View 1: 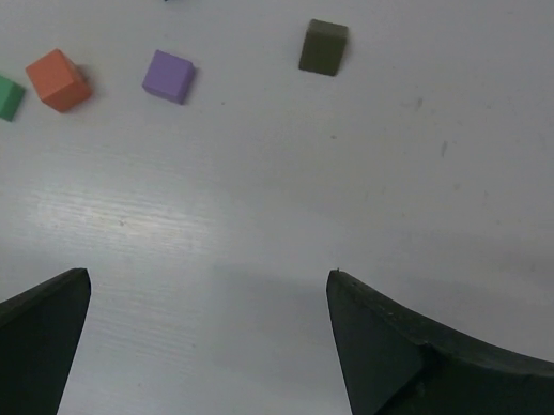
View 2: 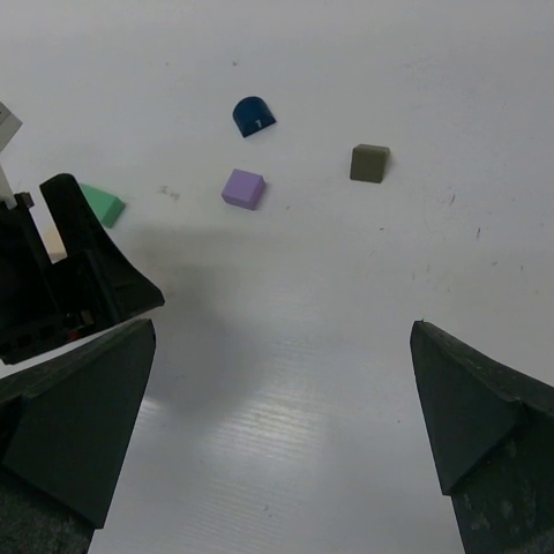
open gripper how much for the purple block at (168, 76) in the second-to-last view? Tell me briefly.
0.033 m, roughly.
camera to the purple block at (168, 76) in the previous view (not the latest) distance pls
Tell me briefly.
0.308 m from the camera.
